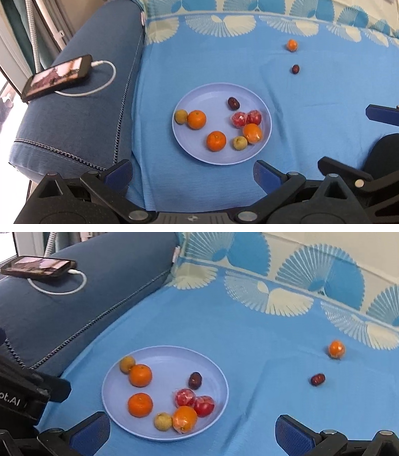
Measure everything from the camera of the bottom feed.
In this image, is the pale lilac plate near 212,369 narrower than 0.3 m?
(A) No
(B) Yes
B
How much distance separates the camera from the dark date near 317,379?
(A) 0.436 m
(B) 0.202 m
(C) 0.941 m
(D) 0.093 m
A
